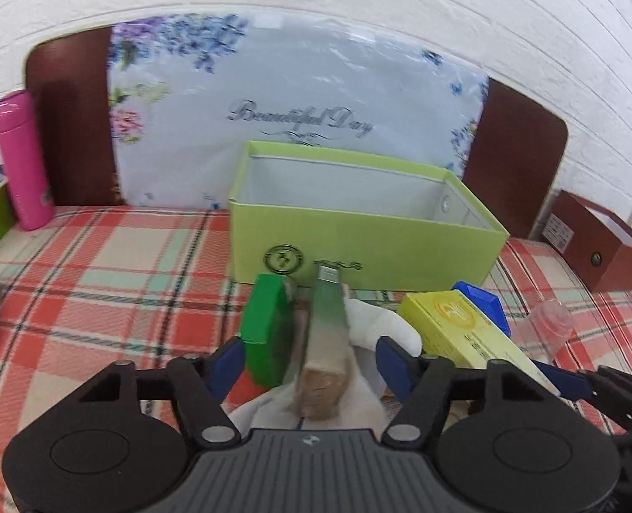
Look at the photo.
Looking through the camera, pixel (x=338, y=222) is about 26.1 centimetres away.
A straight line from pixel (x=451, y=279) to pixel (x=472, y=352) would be 17.4 centimetres long.
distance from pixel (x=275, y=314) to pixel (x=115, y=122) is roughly 32.5 centimetres
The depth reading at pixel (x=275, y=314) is 20.3 centimetres.
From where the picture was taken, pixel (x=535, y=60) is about 33.1 centimetres away.
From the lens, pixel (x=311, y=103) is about 34.4 centimetres away.
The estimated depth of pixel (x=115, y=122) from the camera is 31.2 centimetres.
